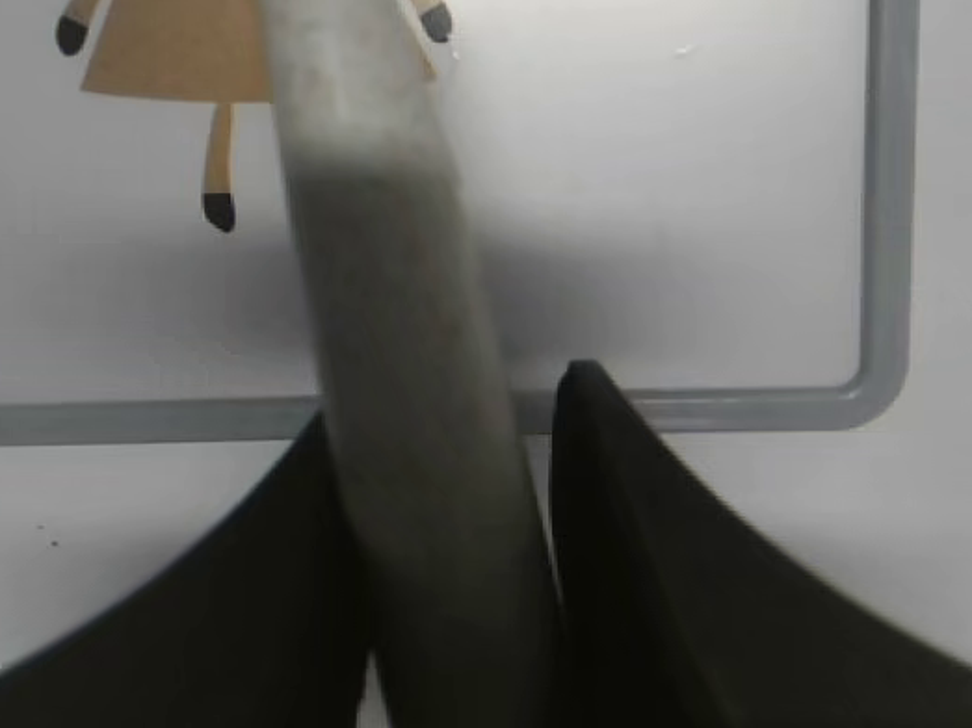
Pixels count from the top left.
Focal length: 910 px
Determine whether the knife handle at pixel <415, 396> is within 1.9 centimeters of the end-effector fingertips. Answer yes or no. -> no
